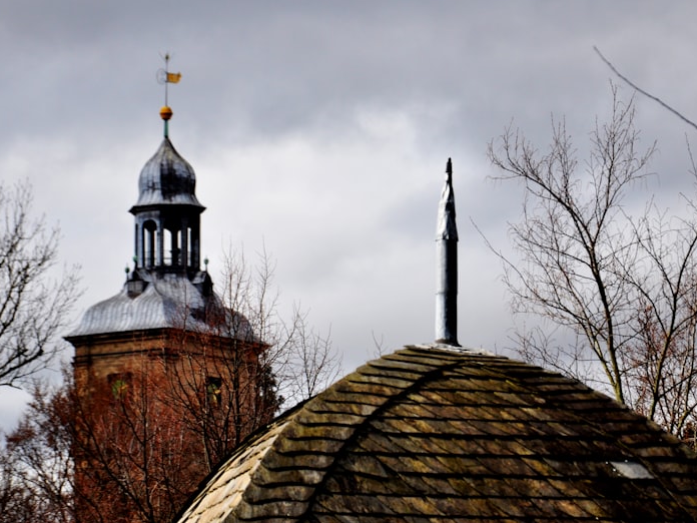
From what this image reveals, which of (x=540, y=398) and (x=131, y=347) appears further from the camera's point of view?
(x=131, y=347)

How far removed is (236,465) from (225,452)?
42.4 ft

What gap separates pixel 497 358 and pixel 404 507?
2.43 metres

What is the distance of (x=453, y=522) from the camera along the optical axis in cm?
940

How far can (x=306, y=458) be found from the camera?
9659 millimetres

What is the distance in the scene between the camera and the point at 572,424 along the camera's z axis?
1062 centimetres

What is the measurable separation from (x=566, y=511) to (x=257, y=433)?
2.90m

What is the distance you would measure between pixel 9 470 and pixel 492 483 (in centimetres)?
2356

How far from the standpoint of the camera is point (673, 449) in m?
10.7

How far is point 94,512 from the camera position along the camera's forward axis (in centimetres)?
2849

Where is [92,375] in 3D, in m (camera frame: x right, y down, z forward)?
(-10.57, 4.70, 59.98)

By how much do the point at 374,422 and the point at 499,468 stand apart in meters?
0.91

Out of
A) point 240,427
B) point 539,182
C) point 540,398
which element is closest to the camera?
point 540,398

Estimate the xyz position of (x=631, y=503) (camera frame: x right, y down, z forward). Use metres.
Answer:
(1.95, 1.66, 10.00)

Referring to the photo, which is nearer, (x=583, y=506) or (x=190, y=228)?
(x=583, y=506)

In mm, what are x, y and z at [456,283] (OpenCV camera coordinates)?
(910, 182, 12311)

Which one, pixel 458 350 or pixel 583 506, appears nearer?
pixel 583 506

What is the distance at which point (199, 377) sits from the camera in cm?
2754

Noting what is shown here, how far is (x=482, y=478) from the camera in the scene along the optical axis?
32.3 ft

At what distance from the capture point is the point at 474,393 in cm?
1073

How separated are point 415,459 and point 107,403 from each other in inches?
1363

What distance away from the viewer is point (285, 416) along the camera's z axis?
10.9 metres

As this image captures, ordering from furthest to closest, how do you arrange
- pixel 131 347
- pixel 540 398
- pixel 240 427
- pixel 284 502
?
pixel 131 347, pixel 240 427, pixel 540 398, pixel 284 502
